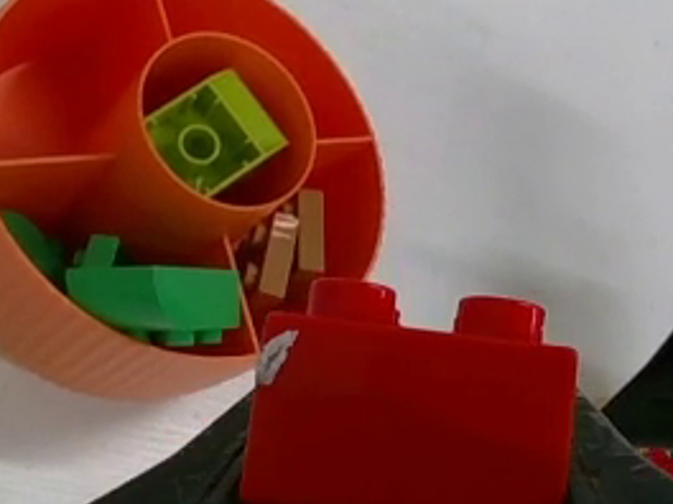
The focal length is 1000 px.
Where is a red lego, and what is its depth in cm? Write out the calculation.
Position in the image: (386, 421)
Edge pixels: (257, 386), (571, 423)
Span in pixels = √((571 − 257)² + (423 − 386)²) = 316 px
Real span ≈ 3.3 cm
Distance = focal length × real span / span in pixels = 1000 × 3.3 / 316 = 10.4 cm
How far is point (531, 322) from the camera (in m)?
0.117
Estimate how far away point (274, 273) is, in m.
0.343
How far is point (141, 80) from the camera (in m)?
0.303
